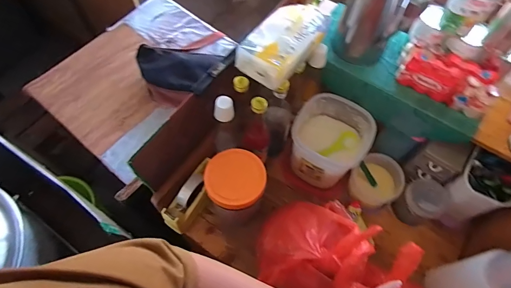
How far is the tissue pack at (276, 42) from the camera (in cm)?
64.5
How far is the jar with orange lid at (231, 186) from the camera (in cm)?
73.2
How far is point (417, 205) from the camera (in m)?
0.728
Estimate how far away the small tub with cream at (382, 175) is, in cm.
79.5
